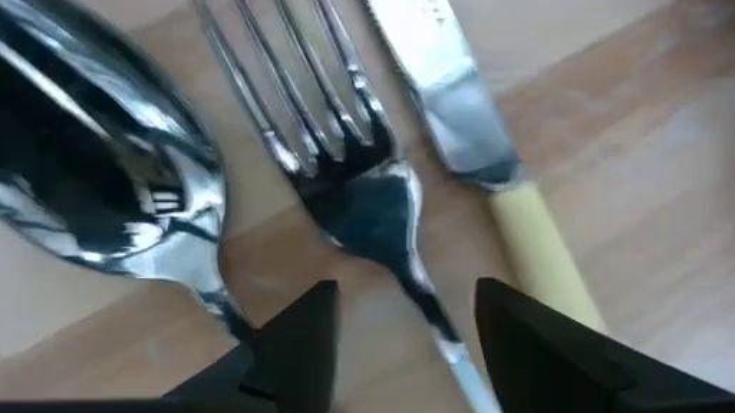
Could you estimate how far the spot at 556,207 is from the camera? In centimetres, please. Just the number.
11.7
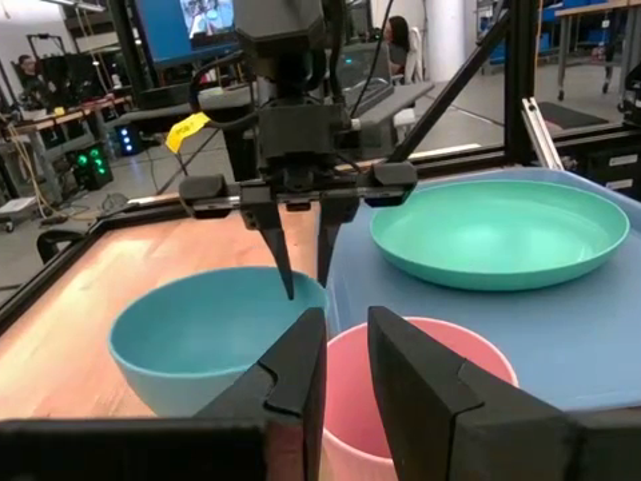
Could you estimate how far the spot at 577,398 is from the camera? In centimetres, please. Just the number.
28.0
